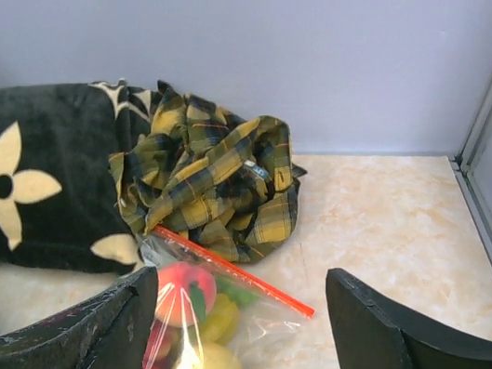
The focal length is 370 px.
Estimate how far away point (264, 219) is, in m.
0.546
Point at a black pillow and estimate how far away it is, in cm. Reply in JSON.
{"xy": [34, 194], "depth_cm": 49.4}
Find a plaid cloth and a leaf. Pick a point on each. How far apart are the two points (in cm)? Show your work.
Plaid cloth: at (212, 175), depth ≈ 49.1 cm
Leaf: at (196, 294), depth ≈ 40.6 cm
Difference across the image ≈ 14.4 cm
Depth difference = 49.1 − 40.6 = 8.5 cm
Distance = √(difference across the image² + depth difference²) = √(14.4² + 8.5²) = 16.7 cm
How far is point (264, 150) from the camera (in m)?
0.579
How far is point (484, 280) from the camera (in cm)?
51.0
